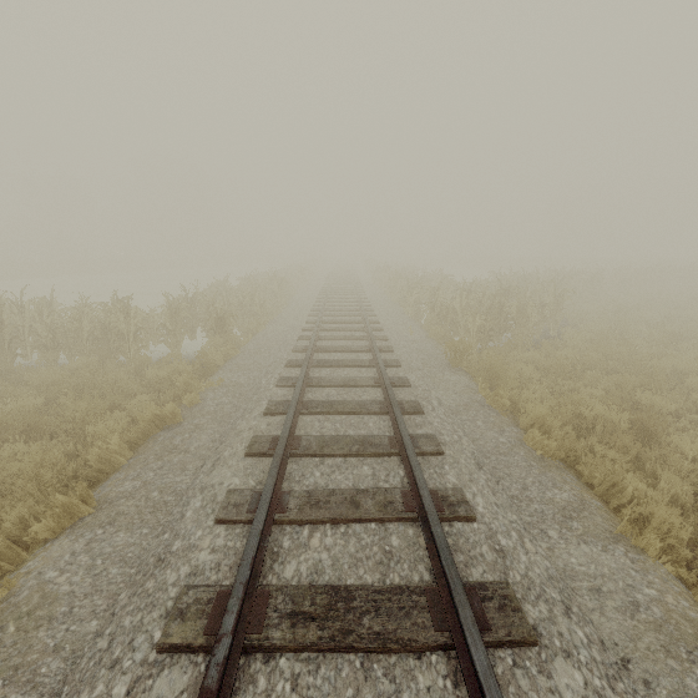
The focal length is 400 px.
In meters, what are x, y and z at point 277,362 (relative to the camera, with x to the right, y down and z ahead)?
(-1.62, 0.28, 9.06)

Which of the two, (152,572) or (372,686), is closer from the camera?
(372,686)

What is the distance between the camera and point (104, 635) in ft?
9.48

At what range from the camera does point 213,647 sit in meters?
2.46

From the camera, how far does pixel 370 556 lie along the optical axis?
3469mm

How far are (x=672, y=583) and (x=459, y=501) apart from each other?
1851 millimetres

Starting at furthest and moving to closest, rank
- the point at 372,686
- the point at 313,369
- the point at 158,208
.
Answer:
the point at 158,208 → the point at 313,369 → the point at 372,686

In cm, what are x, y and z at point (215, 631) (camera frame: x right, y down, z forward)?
(-90, 188, 274)

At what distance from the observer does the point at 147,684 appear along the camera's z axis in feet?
8.13

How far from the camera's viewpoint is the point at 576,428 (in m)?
6.92

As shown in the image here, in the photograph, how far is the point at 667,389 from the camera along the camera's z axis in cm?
811

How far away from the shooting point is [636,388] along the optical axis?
797cm

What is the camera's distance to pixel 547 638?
2.77 m

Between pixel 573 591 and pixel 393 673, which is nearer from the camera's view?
pixel 393 673

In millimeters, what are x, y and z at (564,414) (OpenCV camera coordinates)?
(3608, 1087, 6723)

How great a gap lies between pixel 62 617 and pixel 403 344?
29.1 ft

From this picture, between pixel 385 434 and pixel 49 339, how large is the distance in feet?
31.7

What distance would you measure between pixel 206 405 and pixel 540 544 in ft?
17.7

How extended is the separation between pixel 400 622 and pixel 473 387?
570 centimetres

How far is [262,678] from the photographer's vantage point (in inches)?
99.1

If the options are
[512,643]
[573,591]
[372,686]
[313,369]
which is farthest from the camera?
[313,369]

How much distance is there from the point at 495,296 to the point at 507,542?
38.3ft

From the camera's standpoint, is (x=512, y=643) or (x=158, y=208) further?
(x=158, y=208)
